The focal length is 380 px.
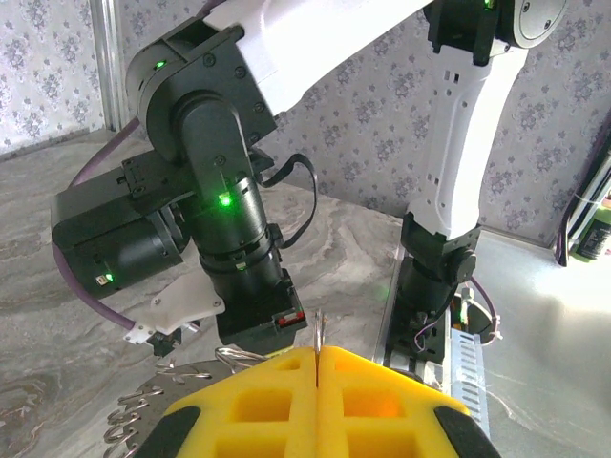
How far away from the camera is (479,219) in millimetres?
768

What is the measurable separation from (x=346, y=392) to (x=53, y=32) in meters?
0.926

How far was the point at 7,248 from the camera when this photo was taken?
0.482 m

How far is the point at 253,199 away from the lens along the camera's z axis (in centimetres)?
25.4

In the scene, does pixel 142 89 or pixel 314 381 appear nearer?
pixel 314 381

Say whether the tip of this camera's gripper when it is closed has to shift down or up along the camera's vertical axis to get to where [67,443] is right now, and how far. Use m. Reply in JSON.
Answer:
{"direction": "down", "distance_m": 0.142}

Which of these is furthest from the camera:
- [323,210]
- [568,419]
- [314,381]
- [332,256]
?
[323,210]

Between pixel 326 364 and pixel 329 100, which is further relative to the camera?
pixel 329 100

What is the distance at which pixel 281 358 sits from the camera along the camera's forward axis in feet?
0.270

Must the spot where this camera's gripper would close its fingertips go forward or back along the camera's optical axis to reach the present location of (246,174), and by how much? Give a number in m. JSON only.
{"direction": "forward", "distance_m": 0.129}

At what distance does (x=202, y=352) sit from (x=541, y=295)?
52.3 cm

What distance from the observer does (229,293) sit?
11.21 inches

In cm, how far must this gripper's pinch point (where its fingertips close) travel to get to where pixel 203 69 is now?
15.8

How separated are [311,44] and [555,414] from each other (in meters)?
0.455

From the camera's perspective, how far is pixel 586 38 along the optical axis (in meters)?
0.582

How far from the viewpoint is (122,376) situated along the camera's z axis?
0.363m

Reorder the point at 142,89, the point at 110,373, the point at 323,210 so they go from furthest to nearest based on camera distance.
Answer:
the point at 323,210 → the point at 110,373 → the point at 142,89

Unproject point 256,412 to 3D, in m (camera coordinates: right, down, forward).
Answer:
(-0.011, 0.036, 0.073)

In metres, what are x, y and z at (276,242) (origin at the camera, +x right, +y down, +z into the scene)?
(-0.026, 0.010, 0.292)

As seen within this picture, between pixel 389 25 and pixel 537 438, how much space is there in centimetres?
41.8

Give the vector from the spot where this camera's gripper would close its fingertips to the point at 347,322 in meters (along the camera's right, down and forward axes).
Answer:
(0.047, 0.083, 0.382)

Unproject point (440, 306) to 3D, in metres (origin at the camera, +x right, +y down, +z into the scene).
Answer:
(0.169, 0.100, 0.485)

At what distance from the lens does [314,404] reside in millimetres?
65

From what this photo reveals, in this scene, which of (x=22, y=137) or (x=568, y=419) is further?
(x=22, y=137)

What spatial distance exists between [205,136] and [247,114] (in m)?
0.030

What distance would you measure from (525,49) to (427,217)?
188mm

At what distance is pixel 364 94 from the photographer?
0.727 meters
